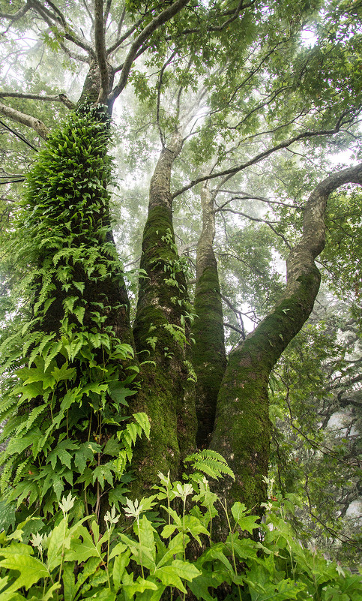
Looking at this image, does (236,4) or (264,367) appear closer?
(264,367)

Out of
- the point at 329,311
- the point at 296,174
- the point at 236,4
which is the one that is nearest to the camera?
the point at 236,4

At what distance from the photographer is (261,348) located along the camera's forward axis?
11.8 ft

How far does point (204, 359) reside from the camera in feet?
13.0

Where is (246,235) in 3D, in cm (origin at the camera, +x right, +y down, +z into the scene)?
(263, -260, 1069)

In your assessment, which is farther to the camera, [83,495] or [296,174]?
[296,174]

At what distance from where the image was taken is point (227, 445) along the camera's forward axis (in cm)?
261

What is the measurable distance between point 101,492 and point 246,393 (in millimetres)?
1864

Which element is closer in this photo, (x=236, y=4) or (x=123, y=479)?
(x=123, y=479)

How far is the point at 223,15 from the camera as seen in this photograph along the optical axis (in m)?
4.51

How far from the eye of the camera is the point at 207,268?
5.64 meters

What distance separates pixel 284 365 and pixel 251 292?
434 cm

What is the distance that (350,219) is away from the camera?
7.42 meters

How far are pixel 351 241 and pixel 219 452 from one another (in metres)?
6.33

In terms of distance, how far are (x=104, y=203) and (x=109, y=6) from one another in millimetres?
5428

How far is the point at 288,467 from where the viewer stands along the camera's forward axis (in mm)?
4145

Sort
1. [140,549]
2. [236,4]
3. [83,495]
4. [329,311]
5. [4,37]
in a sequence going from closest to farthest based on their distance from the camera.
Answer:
[140,549] → [83,495] → [236,4] → [4,37] → [329,311]

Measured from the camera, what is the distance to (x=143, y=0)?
4.16 meters

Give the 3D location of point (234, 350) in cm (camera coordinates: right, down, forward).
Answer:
(78, 72, 384)

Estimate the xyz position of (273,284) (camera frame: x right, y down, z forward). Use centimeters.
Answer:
(298, -51, 859)

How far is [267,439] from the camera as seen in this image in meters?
2.81

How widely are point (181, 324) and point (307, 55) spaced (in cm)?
671

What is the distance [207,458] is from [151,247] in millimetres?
2699
